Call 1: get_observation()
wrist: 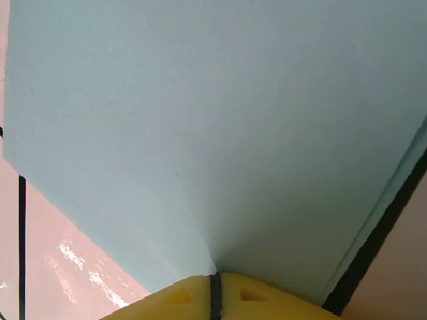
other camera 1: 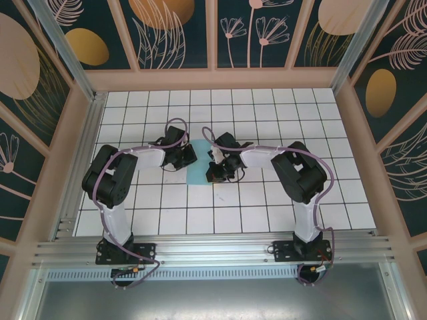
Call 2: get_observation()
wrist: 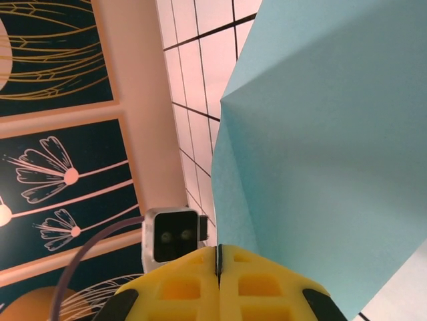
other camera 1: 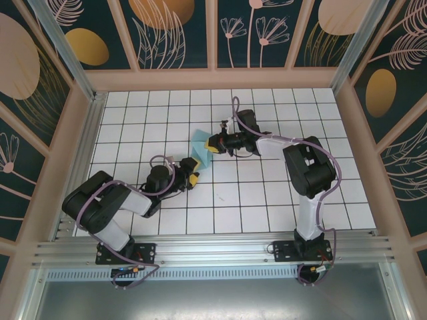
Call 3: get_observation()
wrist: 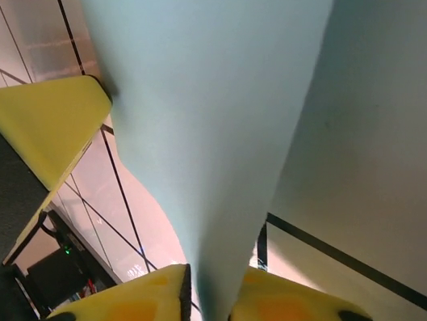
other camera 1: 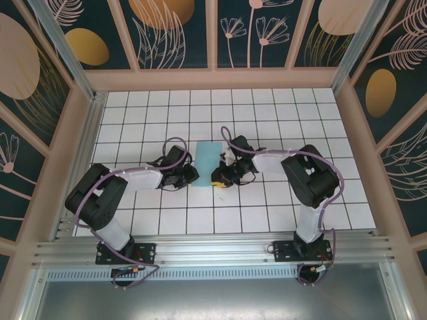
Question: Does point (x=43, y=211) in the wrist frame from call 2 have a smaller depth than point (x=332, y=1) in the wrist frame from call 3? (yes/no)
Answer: no

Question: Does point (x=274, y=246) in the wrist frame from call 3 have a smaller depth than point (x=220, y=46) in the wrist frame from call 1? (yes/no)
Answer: no

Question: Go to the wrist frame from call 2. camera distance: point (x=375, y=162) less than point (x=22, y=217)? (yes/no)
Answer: yes

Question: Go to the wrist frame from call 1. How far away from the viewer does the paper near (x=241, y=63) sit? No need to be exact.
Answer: approx. 3 inches

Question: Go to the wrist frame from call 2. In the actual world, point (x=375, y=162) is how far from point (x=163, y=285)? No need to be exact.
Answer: approx. 5 inches

